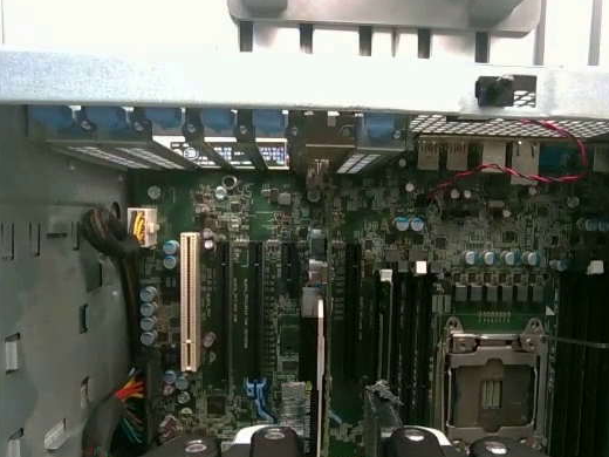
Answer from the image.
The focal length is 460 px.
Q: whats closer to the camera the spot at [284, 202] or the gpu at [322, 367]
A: Closer: the gpu at [322, 367]
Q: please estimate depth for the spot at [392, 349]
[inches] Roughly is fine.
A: Around 12 inches.
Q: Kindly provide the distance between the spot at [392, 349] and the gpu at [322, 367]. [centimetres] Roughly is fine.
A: ~9 centimetres
